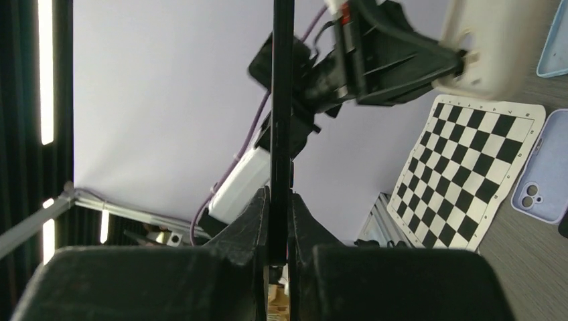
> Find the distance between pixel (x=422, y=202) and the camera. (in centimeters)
~66.2 centimeters
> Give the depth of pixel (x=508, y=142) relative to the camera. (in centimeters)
~47.4 centimeters
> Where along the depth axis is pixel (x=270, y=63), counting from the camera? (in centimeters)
~33.1 centimeters
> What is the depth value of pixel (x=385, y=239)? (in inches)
~30.6 inches
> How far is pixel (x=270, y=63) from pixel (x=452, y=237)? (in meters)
~0.464 meters
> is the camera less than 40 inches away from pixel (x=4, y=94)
No
